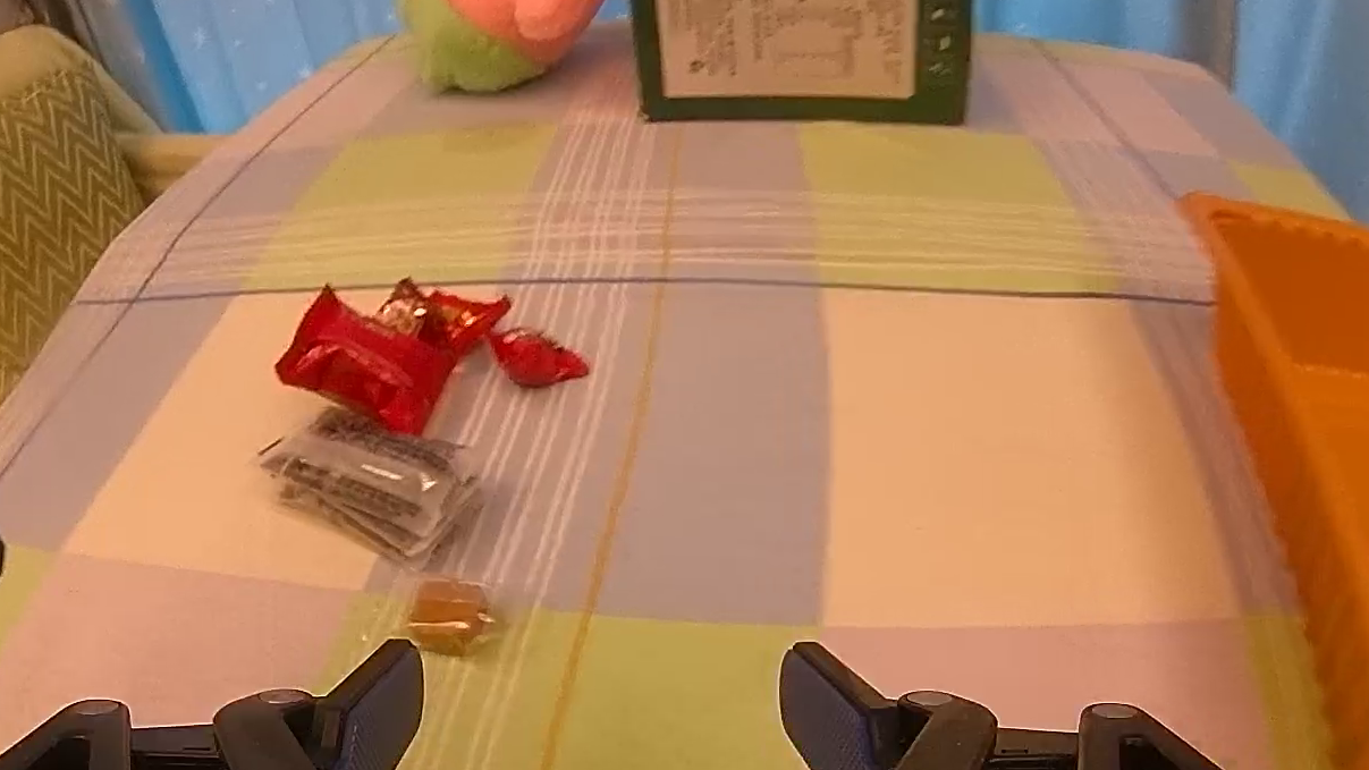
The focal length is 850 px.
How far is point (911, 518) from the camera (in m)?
0.272
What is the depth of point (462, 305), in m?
0.353
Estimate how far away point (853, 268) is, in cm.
37.5
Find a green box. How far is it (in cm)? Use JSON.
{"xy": [801, 22], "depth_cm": 44.6}
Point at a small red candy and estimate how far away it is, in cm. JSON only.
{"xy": [538, 360], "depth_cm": 33.1}
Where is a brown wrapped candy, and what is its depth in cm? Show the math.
Position in the image: (448, 611)
Opposite edges: (442, 654), (461, 580)
Size in the image = sqrt((461 - 442)^2 + (654 - 580)^2) = 76 px
Real size ≈ 2.4 cm
Distance from the camera = focal length * real size / size in the image = 850 * 2.4 / 76 = 26.8 cm
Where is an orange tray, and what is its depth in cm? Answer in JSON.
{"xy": [1284, 396], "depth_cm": 20.3}
